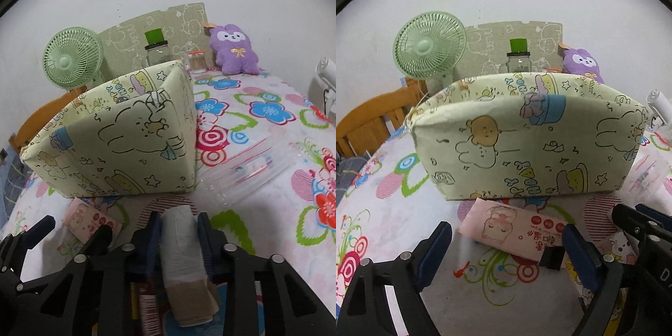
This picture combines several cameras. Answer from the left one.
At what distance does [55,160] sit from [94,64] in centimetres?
38.9

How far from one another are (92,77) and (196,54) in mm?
328

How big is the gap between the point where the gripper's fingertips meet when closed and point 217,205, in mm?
36

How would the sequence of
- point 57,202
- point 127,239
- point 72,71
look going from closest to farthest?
point 127,239, point 57,202, point 72,71

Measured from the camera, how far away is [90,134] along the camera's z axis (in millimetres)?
104

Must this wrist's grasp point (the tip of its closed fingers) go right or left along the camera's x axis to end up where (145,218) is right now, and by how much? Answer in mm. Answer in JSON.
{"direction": "left", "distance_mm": 31}

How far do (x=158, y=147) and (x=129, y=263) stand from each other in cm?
7.6

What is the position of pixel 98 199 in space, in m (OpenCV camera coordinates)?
(-0.085, 0.037, 0.179)

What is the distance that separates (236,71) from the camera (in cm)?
36.8

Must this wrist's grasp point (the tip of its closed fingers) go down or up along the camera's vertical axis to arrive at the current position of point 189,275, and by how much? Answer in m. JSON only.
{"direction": "down", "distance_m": 0.023}

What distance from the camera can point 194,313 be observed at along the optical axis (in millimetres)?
66

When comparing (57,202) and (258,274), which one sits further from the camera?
(57,202)

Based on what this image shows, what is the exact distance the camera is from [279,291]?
1.45 inches

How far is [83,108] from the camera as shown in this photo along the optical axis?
240mm

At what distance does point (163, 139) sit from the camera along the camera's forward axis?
10.4 centimetres

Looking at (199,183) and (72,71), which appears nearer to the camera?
(199,183)

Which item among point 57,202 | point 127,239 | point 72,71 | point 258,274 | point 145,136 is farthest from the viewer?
point 72,71

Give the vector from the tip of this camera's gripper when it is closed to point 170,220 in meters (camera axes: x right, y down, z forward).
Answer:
(-0.008, -0.005, -0.013)

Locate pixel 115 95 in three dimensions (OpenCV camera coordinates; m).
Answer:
(-0.083, -0.114, 0.225)

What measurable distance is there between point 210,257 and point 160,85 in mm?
217

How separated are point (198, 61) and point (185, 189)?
471mm

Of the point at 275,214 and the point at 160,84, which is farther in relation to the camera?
the point at 160,84

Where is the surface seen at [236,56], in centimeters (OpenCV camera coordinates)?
(18.8, -32.4, 34.2)

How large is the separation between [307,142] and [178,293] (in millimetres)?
216

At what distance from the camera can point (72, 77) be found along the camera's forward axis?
357 mm

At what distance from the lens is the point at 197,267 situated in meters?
0.085

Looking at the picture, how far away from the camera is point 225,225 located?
0.382 feet
